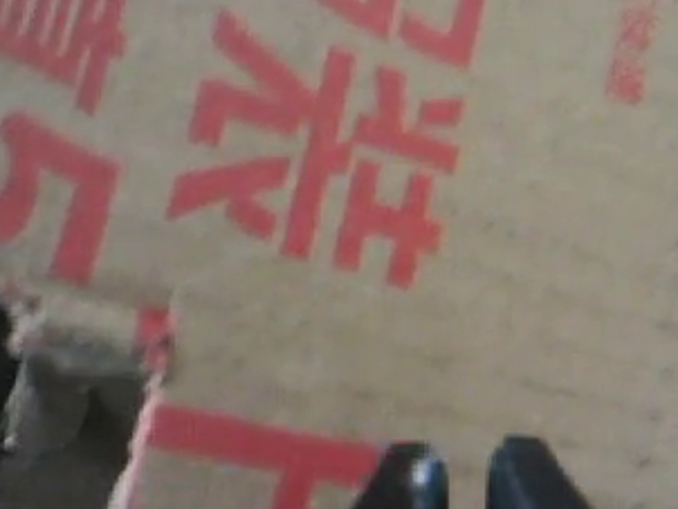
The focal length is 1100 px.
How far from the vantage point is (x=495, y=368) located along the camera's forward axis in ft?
0.434

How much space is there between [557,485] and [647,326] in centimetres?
4.7

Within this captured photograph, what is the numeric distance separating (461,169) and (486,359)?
0.023 meters

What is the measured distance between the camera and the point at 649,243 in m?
0.144

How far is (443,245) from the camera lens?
0.131 meters

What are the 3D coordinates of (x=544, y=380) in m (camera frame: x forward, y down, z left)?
(0.135, 0.016, -0.025)

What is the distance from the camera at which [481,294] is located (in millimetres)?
133

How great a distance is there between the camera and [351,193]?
12.7 cm

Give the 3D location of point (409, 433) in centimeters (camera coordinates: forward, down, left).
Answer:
(12.7, 2.1, -0.8)

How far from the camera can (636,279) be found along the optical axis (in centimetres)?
14.2

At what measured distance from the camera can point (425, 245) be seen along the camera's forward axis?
130 mm

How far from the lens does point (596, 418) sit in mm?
137

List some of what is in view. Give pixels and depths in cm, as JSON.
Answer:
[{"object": "cardboard box", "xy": [389, 115], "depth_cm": 13.0}]

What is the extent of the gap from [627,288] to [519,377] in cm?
2.1
